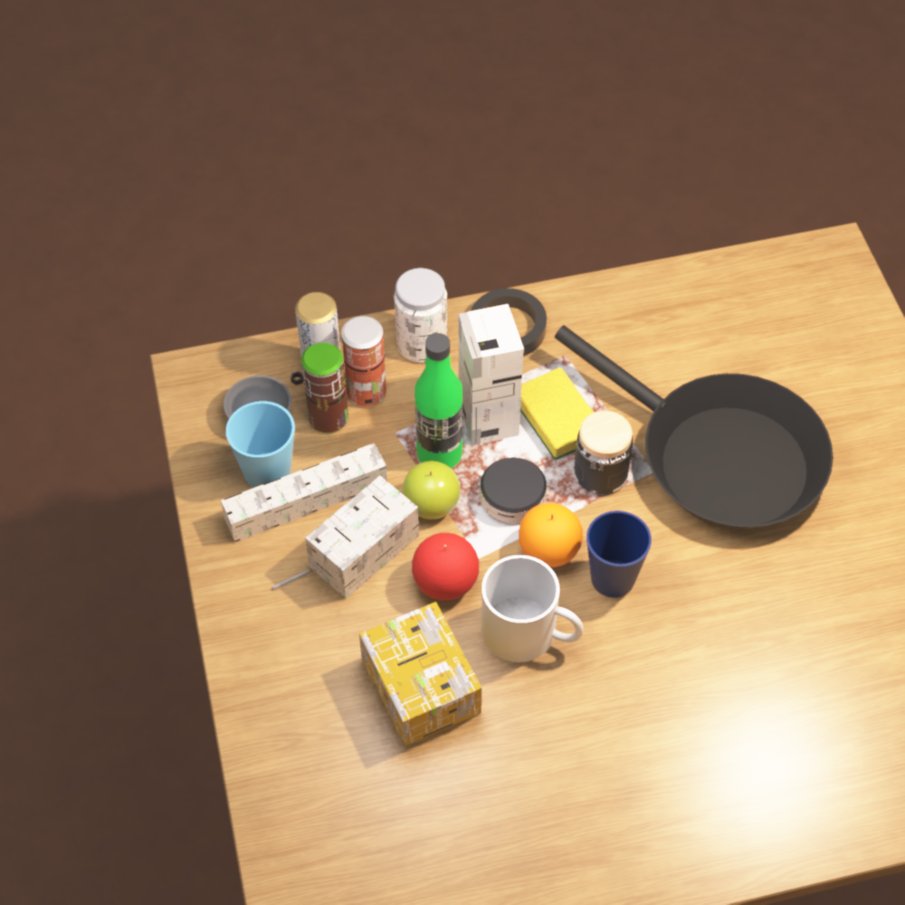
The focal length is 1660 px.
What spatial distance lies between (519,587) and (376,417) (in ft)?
1.094

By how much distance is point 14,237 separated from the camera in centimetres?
353.0

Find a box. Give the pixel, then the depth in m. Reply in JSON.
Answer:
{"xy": [490, 373], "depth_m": 2.069}

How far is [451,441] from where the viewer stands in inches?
83.39

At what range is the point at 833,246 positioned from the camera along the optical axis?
2.385m

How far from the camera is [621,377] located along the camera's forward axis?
2.184m

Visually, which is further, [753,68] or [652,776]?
[753,68]

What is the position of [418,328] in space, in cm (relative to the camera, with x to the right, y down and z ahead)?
(-4.5, -16.5, 220.0)

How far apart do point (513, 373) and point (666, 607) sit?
0.347 meters

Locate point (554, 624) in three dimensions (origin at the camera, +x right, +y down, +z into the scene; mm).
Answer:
(122, 206, 1988)

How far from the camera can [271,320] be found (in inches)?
133.82

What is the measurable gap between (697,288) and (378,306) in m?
1.189

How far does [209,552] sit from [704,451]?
2.146 feet

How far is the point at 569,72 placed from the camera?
12.500 feet

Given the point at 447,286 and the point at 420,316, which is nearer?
the point at 420,316

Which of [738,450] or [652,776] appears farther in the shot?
[738,450]

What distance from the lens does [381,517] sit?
2.044m

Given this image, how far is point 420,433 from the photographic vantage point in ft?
6.942
